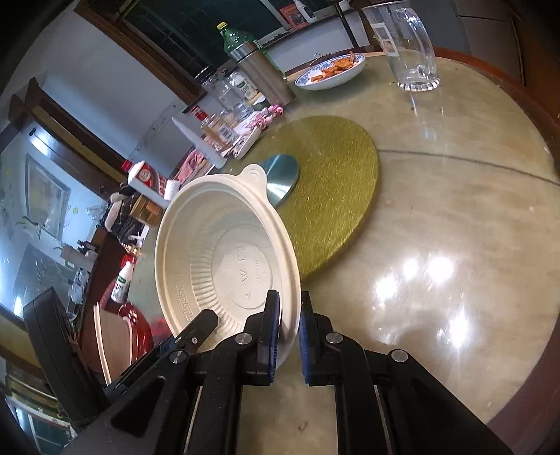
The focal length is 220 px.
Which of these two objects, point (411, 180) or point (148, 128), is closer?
point (411, 180)

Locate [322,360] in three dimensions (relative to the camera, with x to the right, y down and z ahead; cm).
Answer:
(1.4, 4.6, 7.3)

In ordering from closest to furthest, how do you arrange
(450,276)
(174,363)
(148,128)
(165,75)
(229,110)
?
(174,363), (450,276), (229,110), (165,75), (148,128)

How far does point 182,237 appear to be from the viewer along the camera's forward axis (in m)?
0.18

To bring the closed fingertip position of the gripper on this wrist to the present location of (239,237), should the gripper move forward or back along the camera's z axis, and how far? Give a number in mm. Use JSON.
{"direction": "forward", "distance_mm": 46}

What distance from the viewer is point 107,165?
1252mm

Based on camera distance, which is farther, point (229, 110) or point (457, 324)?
point (229, 110)

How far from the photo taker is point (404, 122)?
247 millimetres

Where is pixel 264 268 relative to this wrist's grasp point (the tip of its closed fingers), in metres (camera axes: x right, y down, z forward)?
(-0.018, -0.016, 0.034)

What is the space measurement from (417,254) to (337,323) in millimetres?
98

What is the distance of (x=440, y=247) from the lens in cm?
16.1

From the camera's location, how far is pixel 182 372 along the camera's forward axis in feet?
0.20

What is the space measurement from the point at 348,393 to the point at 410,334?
13.0 cm

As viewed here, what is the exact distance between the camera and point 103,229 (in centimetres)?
108.2

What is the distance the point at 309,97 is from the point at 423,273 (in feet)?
1.49

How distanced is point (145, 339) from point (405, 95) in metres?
0.58

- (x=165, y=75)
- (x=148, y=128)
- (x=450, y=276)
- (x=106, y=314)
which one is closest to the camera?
(x=450, y=276)

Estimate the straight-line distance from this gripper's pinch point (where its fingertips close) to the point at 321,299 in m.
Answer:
0.09

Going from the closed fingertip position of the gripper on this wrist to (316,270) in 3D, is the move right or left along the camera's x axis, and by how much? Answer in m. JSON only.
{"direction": "right", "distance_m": 0.028}

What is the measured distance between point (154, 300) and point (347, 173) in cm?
45.0

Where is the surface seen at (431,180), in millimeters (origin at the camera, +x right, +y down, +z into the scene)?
(161, -67, 193)

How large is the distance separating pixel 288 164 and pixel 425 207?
0.636 ft

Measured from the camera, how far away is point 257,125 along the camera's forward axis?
1.310 feet

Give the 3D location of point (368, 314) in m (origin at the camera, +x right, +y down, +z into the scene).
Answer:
(0.073, 0.066, 0.175)

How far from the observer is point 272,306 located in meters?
0.10

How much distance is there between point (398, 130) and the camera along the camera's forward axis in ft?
0.82

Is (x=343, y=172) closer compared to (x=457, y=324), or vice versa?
(x=457, y=324)
